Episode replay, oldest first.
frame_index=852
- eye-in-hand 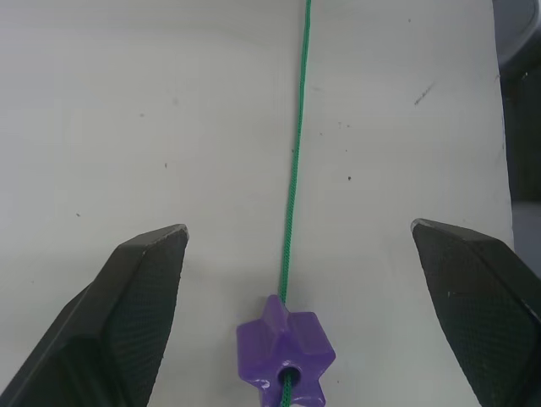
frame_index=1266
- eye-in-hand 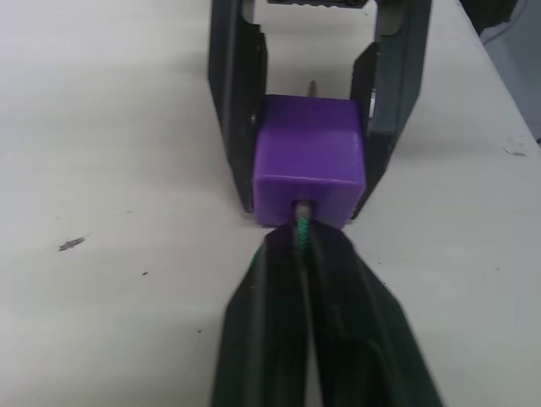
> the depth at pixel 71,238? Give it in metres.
About 0.102 m from the camera.
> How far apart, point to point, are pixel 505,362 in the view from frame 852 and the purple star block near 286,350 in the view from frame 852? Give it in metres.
0.065 m or so.
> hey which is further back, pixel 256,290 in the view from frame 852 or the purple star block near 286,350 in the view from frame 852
pixel 256,290 in the view from frame 852
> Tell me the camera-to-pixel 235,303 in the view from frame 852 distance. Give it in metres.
Its depth is about 0.140 m.
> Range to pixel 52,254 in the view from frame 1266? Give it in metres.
Pixel 52,254 in the view from frame 1266 sits about 0.099 m away.
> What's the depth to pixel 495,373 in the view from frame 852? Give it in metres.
Around 0.067 m.
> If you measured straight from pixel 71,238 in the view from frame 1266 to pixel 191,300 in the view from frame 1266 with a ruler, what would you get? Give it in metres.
I get 0.043 m.
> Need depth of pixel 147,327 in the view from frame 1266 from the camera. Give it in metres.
I'd estimate 0.088 m.
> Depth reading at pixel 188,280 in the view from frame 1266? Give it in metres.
About 0.095 m from the camera.
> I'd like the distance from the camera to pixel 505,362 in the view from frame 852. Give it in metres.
0.064 m from the camera.
